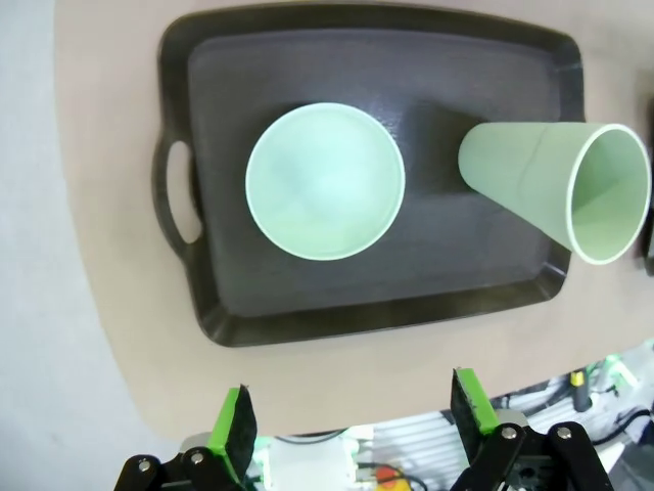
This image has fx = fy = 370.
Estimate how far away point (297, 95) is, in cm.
29.0
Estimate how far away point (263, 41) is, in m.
0.265
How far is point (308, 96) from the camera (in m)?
0.292
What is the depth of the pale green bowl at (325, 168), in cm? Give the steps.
Real size ≈ 13.0 cm
Opposite edges: (245, 182), (404, 182)
Apparent size = 404 - 245 = 159 px
Depth = focal length · real size / apparent size = 370 · 13.0 / 159 = 30.3 cm
